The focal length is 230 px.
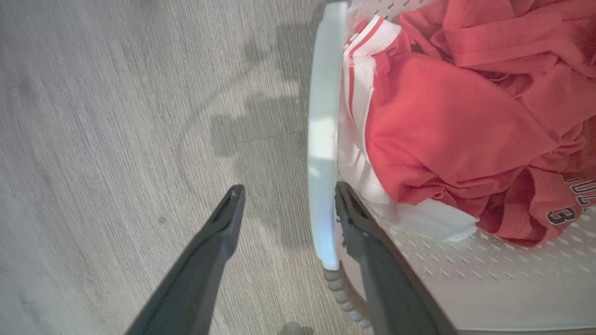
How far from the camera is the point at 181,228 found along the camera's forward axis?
295mm

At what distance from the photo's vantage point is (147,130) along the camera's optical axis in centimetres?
26.2

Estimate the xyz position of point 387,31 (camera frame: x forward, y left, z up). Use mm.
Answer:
(171, -68, 98)

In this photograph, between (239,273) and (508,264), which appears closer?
(508,264)

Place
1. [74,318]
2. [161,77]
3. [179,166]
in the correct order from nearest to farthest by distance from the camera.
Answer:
1. [161,77]
2. [179,166]
3. [74,318]

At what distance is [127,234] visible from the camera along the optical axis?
12.02 inches

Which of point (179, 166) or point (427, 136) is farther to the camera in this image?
point (179, 166)

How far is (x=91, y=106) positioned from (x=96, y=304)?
324mm

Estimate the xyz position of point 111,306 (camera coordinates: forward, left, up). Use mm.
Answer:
(349, 298, -235)

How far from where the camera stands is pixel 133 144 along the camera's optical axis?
0.27 m

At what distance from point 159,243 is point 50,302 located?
27.5 centimetres

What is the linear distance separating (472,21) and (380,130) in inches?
3.79

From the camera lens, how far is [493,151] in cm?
17.7

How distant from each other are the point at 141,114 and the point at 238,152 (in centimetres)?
11.9

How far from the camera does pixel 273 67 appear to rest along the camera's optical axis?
233 millimetres

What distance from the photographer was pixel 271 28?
22.4 cm

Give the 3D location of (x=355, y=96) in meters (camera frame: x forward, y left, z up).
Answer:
(0.172, -0.044, 0.049)

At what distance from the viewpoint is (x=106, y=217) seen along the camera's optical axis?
0.984 feet

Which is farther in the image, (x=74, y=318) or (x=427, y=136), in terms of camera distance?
(x=74, y=318)

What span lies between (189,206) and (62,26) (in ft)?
0.83

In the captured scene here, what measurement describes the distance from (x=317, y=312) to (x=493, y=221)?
9.86 inches

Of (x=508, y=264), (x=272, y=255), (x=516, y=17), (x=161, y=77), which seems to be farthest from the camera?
(x=272, y=255)

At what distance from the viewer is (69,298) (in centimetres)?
35.3
